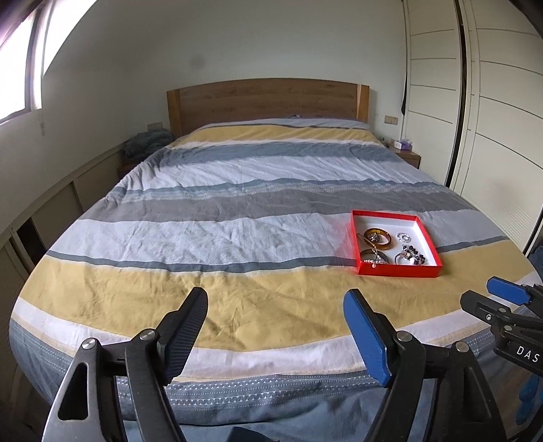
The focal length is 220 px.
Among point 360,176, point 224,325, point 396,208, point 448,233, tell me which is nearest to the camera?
point 224,325

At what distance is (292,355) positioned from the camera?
0.28 m

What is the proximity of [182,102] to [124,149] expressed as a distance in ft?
2.21

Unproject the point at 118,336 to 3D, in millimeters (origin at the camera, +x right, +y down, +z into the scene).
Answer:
(-271, 196, 277)

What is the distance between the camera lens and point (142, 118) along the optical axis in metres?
1.71

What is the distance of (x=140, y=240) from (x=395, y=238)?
26.46 inches

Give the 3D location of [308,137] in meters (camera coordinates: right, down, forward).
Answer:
(0.260, -0.586, 1.462)

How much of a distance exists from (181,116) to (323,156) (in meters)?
1.41

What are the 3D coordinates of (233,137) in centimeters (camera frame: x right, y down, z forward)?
(-26.9, -58.4, 145.2)

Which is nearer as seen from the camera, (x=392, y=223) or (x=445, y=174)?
(x=392, y=223)

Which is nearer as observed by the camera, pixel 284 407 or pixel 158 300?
pixel 284 407

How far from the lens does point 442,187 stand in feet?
2.67

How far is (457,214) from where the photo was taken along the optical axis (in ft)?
1.98

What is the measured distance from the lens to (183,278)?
1.356 ft

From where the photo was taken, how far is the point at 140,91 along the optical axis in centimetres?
155.9

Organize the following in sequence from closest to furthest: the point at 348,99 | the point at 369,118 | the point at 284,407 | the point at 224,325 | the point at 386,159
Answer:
the point at 284,407
the point at 224,325
the point at 386,159
the point at 348,99
the point at 369,118

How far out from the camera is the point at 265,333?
12.30 inches

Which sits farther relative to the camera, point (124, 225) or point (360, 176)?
point (360, 176)

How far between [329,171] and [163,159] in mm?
974

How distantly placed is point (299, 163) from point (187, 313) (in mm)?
983

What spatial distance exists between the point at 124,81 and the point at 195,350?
90.14 inches

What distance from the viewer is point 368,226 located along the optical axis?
0.56 metres

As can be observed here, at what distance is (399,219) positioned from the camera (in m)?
0.55
